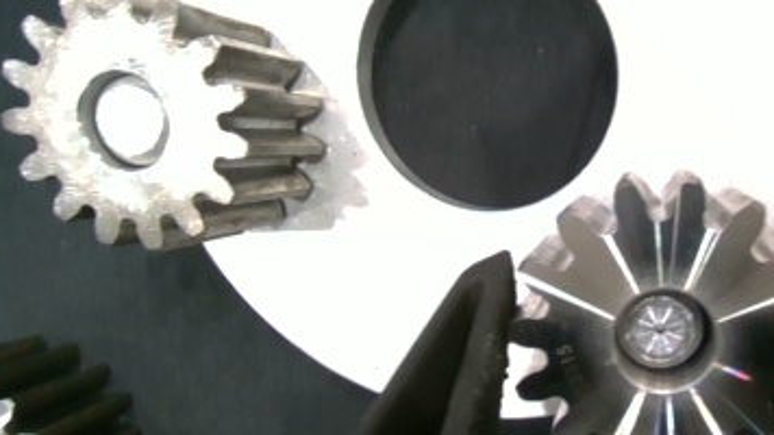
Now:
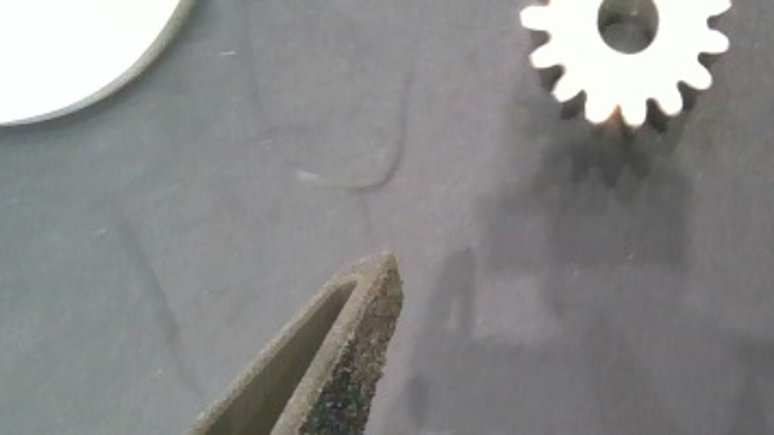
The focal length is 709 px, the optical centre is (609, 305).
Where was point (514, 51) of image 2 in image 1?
out of view
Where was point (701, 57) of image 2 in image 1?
out of view
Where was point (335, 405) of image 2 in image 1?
on the gripper
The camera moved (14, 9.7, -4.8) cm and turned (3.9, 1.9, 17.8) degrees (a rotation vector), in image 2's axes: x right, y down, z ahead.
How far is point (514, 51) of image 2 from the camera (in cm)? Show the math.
Match in image 1: out of view, so can't triangulate
Depth by eye: about 20.0 cm
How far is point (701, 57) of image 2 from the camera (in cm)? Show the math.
Match in image 1: out of view, so can't triangulate
Depth by eye: about 17.5 cm
